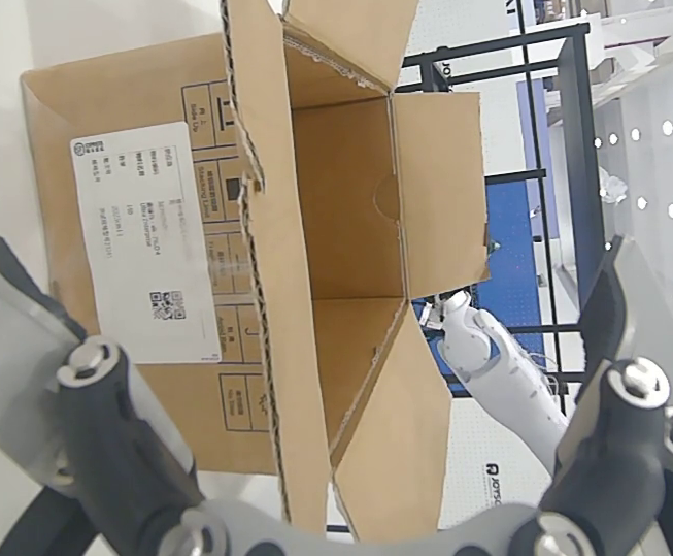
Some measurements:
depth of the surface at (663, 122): 17.2 feet.
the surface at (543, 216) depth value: 10.4 feet.
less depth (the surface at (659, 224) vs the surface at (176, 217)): The surface at (176, 217).
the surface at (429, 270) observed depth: 1.5 feet.
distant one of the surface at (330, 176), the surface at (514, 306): The surface at (514, 306).
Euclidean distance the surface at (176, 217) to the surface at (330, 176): 0.7 feet.
